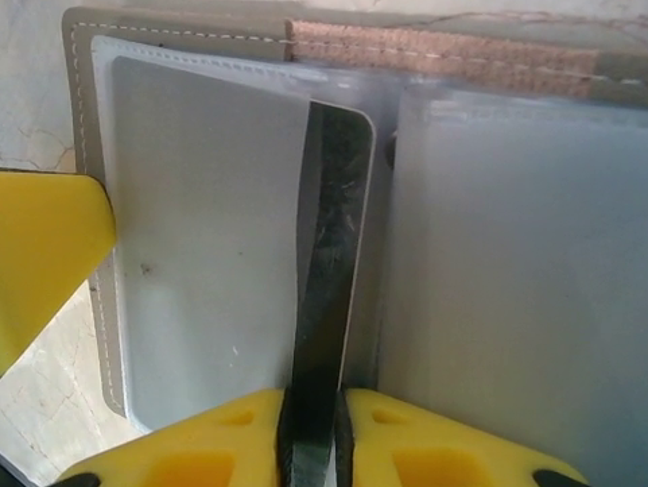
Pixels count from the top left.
1. To reach the black credit card at (330, 269), how far do I go left or right, up or down, forward or back? Reply in plain English.
To get to the black credit card at (330, 269): 0.1 inches right, 1.2 inches up and 0.0 inches forward.
